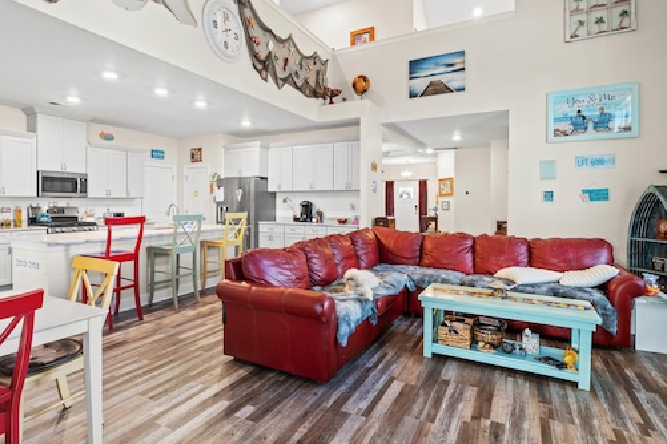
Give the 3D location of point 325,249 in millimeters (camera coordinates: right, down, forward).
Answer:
(-89, 267, 3732)

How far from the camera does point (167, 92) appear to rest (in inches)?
174

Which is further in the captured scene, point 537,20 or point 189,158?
point 189,158

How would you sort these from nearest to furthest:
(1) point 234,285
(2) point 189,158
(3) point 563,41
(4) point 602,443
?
(4) point 602,443 < (1) point 234,285 < (3) point 563,41 < (2) point 189,158

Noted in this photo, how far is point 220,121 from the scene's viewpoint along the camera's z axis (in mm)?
6048

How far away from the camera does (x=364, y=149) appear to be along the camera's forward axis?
5.92 metres

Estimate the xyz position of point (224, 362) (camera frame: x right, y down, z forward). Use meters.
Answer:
(-0.86, 1.10, 2.92)

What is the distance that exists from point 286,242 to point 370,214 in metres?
1.72

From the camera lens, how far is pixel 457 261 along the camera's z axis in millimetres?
4436

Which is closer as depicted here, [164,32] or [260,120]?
[164,32]

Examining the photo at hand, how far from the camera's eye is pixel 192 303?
4.47 metres

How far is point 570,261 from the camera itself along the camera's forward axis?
4.09 meters

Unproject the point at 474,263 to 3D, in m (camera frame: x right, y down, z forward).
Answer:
(1.62, 0.48, 4.44)

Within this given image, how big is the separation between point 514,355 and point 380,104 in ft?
14.8

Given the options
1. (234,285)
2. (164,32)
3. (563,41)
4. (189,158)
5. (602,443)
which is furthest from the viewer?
(189,158)

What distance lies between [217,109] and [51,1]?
275 cm

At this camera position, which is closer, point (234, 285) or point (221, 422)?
point (221, 422)

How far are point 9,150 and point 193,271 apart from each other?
131 inches

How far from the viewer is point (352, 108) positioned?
601 cm

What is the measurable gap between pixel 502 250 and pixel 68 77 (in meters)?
5.20

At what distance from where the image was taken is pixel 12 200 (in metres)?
5.21

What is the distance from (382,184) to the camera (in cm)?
662

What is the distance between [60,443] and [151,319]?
203 centimetres
